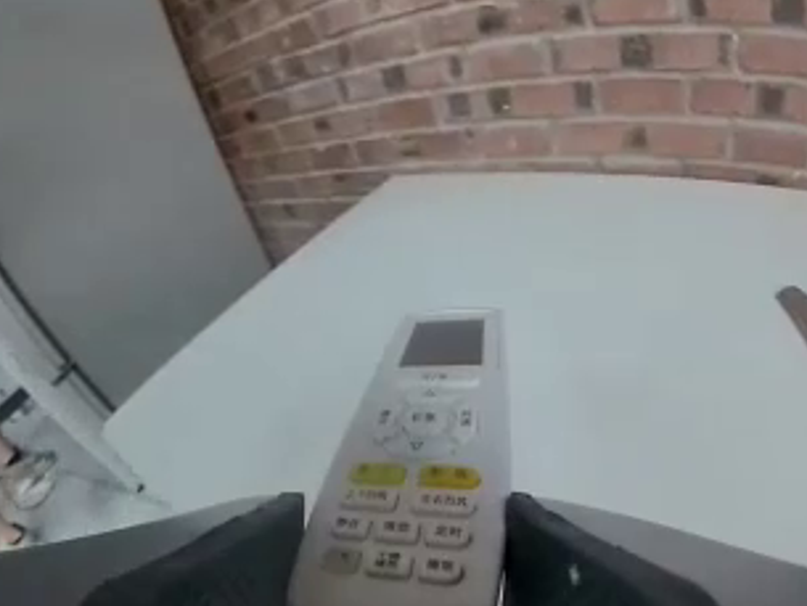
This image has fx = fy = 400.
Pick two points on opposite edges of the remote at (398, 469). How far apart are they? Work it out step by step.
Physical span ≈ 4.7 cm
Opposite edges: (333, 463), (510, 480)
Span in the image = √((510 - 333)² + (480 - 463)²) = 178 px
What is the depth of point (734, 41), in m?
0.341
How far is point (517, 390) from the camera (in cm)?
27.5
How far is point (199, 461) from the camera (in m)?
0.283
